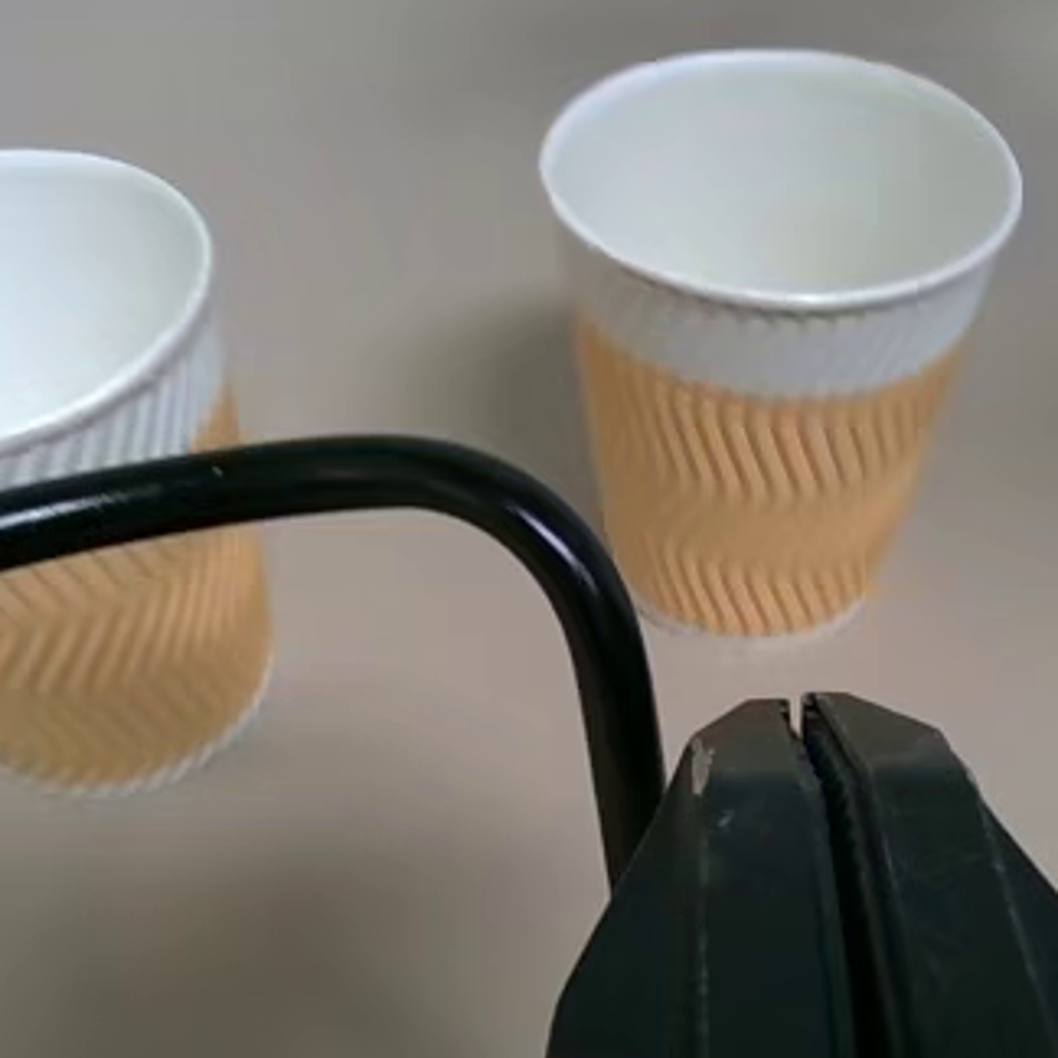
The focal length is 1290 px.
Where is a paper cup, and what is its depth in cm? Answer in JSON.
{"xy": [782, 220], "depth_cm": 23.4}
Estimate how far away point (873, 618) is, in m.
0.246
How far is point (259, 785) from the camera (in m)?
0.223
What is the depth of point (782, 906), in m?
0.068
